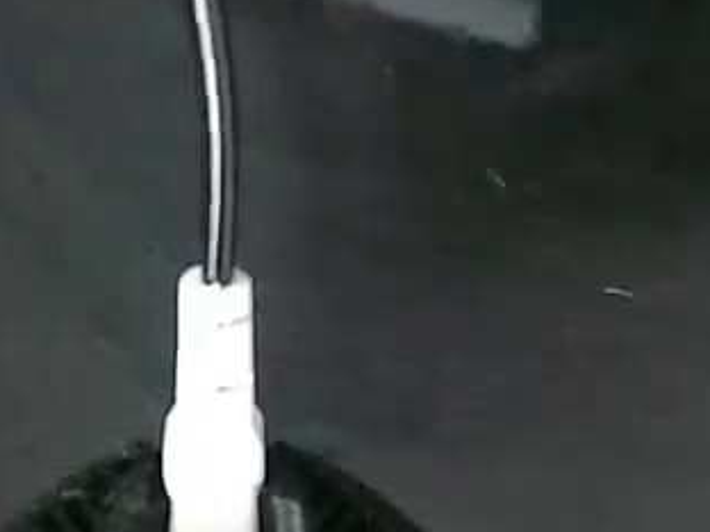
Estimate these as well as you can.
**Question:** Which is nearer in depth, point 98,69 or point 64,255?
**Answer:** point 98,69

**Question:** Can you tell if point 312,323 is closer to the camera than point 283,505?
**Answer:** no

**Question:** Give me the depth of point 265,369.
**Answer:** 0.167 m

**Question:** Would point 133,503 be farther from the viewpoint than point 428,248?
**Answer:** no

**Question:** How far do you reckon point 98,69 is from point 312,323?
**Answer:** 0.053 m

